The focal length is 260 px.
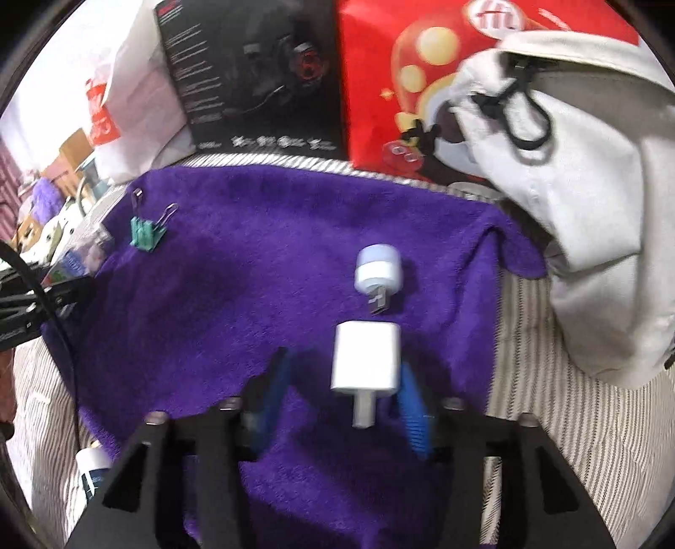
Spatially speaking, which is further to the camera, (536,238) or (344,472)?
(536,238)

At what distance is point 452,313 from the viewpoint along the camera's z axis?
12.8 centimetres

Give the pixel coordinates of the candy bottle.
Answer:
[81,255]

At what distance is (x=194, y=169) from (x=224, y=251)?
0.094 metres

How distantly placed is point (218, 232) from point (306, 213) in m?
0.072

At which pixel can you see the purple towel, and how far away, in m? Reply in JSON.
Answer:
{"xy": [254, 296], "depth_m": 0.150}

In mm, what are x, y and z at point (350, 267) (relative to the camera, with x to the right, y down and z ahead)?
(5, -12, 154)

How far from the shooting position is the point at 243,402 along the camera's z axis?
7.7 centimetres

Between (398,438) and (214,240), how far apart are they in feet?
0.587

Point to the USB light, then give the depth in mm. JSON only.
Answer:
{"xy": [376, 273], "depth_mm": 128}

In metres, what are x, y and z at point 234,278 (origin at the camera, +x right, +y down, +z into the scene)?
(-0.070, -0.006, 0.158)

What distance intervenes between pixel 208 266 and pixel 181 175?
4.29 inches

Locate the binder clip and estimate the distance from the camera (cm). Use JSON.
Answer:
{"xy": [147, 234], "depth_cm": 17.4}

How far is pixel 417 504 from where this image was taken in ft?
0.275

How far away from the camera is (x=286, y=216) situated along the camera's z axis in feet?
0.582

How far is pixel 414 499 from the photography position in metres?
0.085

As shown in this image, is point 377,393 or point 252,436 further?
point 377,393

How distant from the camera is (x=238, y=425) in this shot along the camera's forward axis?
0.070 meters

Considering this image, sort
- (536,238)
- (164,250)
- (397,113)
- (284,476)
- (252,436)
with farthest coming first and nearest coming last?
1. (164,250)
2. (397,113)
3. (536,238)
4. (284,476)
5. (252,436)

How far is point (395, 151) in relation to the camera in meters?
0.184

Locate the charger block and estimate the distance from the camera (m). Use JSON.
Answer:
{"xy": [365, 358], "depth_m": 0.100}

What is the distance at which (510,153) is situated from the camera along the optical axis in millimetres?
86
